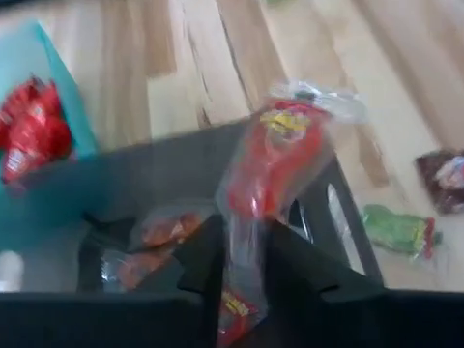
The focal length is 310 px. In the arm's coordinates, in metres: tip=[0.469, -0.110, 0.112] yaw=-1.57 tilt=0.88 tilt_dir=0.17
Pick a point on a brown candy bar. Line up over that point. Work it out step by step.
Brown candy bar: at (450, 197)
Where the gripper would land: (244, 231)
Gap right in the image ≈ 0.128 m
Gap up in the image ≈ 0.053 m
Image right, in the arm's axes = (cos(yaw), sin(yaw)) = (cos(-1.57), sin(-1.57)) = (0.001, -1.000)
Image up, in the arm's axes = (-sin(yaw), cos(yaw)) = (1.000, 0.001)
Move = gap right × image right + gap up × image up = 0.128 × (0.001, -1.000) + 0.053 × (1.000, 0.001) = (0.053, -0.128) m
Goal = tip + move = (0.469, -0.110) + (0.053, -0.128) = (0.522, -0.238) m
Distance to move = √(0.053² + (-0.128)²) = 0.139 m
Lined up already (within 0.02 m)? 0.139 ≥ 0.02, so no
